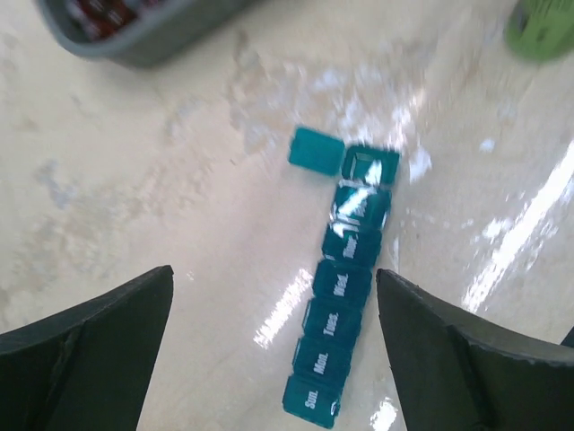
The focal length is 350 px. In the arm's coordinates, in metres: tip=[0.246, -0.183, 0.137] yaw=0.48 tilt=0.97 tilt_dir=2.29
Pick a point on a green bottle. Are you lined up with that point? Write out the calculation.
Green bottle: at (539, 35)
Going straight down, the gripper lands at: (327, 264)
Error right in the image ≈ 0.137 m
Error up in the image ≈ 0.145 m
Image right, in the arm's axes = (cos(yaw), sin(yaw)) = (cos(0.48), sin(0.48)) = (0.887, 0.462)
Image up, in the arm's axes = (-sin(yaw), cos(yaw)) = (-0.462, 0.887)
Move = error right * image right + error up * image up = 0.137 * (0.887, 0.462) + 0.145 * (-0.462, 0.887) = (0.055, 0.192) m
Target = tip + move = (0.246, -0.183) + (0.055, 0.192) = (0.301, 0.009) m
Length of the move = sqrt(0.055^2 + 0.192^2) = 0.200 m
Lined up (within 0.02 m)? 0.200 >= 0.02, so no
